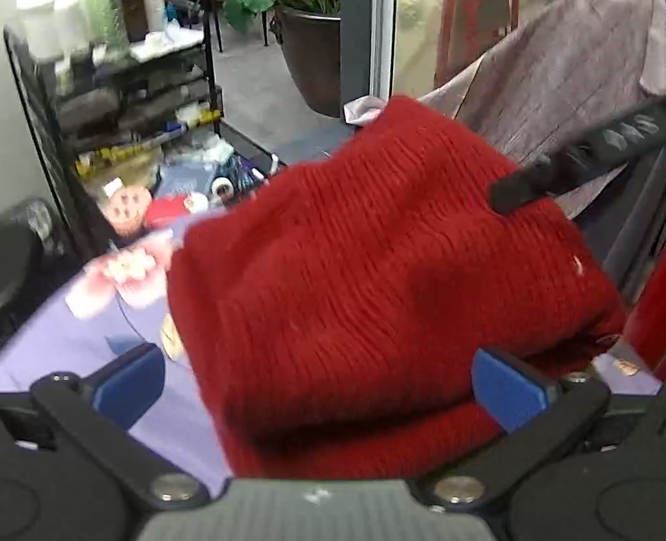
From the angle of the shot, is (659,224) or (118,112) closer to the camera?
(118,112)

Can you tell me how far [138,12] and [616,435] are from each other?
973 millimetres

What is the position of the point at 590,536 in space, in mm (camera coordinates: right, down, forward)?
(33, 35, 49)

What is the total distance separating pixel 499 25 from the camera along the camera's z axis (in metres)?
1.907

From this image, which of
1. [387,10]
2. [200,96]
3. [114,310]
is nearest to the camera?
[114,310]

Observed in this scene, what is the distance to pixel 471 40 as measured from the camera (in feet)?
6.197

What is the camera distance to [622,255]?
56.42 inches

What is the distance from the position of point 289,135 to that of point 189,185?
4.888ft

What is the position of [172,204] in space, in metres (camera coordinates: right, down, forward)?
(-0.280, -0.113, 0.812)

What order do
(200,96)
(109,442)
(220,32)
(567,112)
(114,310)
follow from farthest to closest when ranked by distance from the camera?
(220,32), (567,112), (200,96), (114,310), (109,442)

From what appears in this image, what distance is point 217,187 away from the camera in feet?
2.759

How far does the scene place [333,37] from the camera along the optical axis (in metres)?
2.039

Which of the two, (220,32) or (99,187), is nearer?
(99,187)

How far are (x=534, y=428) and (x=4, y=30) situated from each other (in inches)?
52.50

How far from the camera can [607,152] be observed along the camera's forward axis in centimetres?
19.5

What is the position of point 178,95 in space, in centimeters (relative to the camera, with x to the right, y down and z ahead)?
(-29.3, -32.9, 85.0)

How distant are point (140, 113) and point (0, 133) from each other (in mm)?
628

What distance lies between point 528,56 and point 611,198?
55.0cm

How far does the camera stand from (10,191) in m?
1.195

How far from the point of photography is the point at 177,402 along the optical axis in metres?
0.428

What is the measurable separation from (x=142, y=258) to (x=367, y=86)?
1578 millimetres

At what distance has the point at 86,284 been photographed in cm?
53.7

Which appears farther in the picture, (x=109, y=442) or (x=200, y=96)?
(x=200, y=96)
